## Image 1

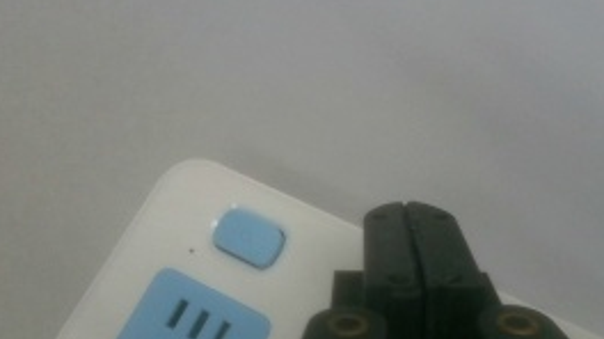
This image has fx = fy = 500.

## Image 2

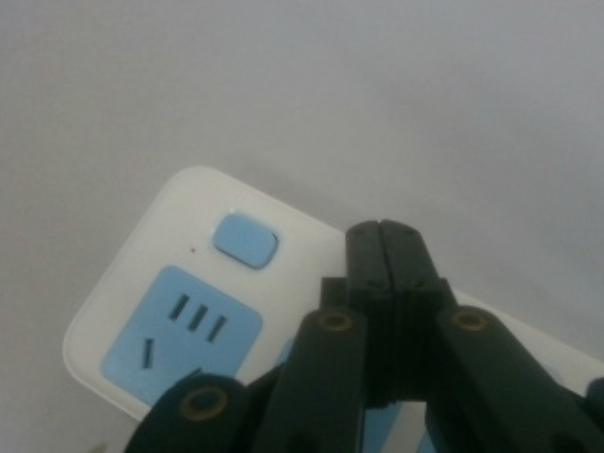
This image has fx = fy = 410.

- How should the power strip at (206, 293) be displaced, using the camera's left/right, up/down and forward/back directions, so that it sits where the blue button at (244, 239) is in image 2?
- right by 0.010 m, up by 0.015 m and forward by 0.003 m
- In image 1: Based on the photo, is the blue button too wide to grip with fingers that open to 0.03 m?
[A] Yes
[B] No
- [B] No
